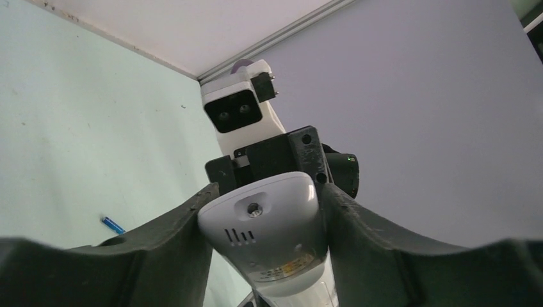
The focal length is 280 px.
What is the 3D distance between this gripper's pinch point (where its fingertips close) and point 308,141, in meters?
0.08

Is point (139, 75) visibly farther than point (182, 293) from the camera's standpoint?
Yes

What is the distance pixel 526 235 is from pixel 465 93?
412 mm

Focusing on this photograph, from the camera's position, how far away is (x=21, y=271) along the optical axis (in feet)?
0.12

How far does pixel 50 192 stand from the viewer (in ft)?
1.32

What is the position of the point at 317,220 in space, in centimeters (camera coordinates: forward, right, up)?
(10.6, 1.7, -2.5)

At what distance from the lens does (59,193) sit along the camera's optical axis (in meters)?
0.41

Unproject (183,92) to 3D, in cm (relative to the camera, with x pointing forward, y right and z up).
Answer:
(86.3, -28.3, 19.3)

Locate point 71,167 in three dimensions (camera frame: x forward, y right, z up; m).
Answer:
(0.445, -0.330, -0.023)

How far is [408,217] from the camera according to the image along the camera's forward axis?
0.81m

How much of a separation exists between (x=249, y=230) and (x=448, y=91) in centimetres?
88.9

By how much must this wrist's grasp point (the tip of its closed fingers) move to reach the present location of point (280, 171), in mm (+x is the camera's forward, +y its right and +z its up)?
(79, 7, 4)

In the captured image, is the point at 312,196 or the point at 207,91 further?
the point at 207,91

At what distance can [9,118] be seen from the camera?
39.2 cm

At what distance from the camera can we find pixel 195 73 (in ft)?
3.29

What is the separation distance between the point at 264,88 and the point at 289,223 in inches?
5.91

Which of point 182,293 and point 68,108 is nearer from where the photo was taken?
point 182,293

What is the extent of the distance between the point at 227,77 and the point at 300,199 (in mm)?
151

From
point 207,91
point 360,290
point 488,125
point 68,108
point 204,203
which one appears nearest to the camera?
point 360,290

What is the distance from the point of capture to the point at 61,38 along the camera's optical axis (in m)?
0.53

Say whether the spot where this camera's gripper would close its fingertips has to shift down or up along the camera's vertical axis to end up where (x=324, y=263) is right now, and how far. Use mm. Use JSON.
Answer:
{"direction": "down", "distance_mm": 32}

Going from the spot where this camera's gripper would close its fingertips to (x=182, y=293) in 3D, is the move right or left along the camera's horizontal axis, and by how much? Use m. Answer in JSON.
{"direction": "left", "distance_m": 0.027}

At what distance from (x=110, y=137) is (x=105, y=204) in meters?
0.14

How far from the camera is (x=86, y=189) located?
45.3 centimetres

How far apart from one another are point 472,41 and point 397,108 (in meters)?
0.27

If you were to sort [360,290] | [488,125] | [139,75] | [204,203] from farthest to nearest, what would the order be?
[488,125] → [139,75] → [204,203] → [360,290]

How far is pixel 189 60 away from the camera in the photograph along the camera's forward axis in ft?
2.97
